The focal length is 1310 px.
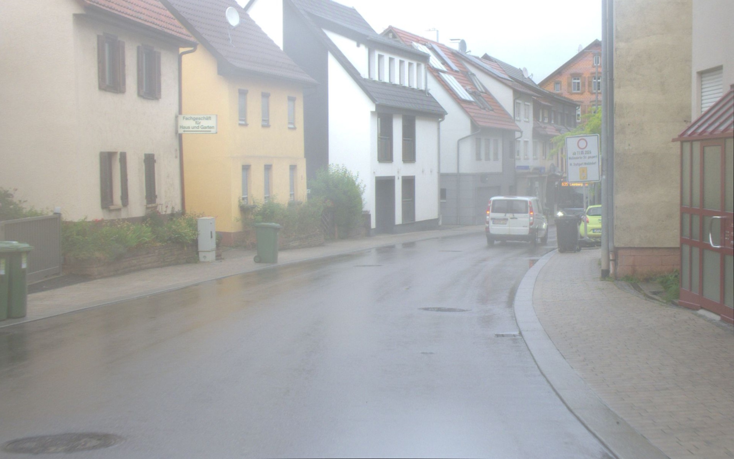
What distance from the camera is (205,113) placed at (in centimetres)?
4149

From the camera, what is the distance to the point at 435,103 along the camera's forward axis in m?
64.3

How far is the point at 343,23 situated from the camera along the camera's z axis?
5736 centimetres

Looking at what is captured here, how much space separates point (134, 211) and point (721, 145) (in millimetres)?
17889

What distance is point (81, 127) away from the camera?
1109 inches

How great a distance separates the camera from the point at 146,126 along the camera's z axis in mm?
32038

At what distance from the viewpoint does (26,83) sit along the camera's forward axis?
28330 mm

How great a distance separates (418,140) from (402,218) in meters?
4.54

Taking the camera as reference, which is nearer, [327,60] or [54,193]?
[54,193]

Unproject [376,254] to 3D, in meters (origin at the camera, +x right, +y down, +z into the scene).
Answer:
(0.53, 1.26, 56.44)

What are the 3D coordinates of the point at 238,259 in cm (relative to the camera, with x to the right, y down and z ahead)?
(-341, 93, 3535)

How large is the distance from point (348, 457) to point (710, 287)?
9640mm

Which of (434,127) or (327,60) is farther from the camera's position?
(434,127)

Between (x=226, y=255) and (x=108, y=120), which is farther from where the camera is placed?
(x=226, y=255)

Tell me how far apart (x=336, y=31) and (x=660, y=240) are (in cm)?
3327

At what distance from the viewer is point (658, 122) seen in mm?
25953

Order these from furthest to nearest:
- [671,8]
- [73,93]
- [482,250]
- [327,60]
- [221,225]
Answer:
[327,60] > [482,250] > [221,225] > [73,93] > [671,8]

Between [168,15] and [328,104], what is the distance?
23156 millimetres

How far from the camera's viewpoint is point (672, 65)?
25.9 metres

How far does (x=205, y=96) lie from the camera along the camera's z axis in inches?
1632

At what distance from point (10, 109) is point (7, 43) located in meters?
1.42

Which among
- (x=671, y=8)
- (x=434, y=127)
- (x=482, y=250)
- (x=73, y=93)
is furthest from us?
(x=434, y=127)

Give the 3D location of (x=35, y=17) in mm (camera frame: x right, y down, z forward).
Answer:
(-7089, -4437, 28204)
